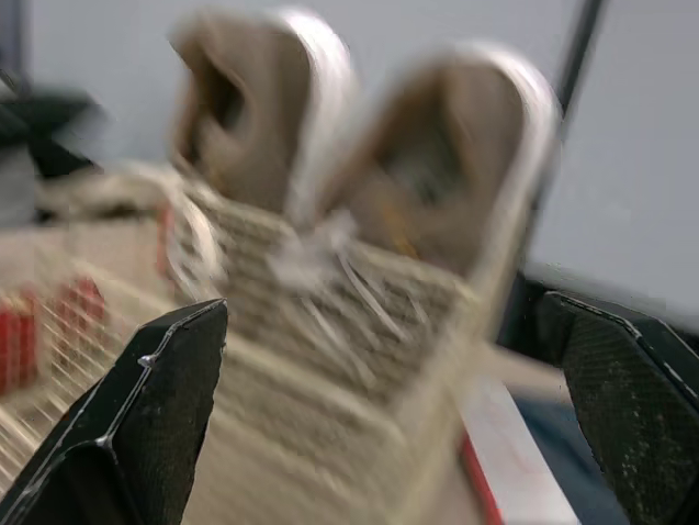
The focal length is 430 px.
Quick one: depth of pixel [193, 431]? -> about 78 mm
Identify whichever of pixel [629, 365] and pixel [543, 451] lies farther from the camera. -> pixel [543, 451]
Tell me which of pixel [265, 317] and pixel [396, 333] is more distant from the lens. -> pixel [265, 317]
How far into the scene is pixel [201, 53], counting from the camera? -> about 256 mm
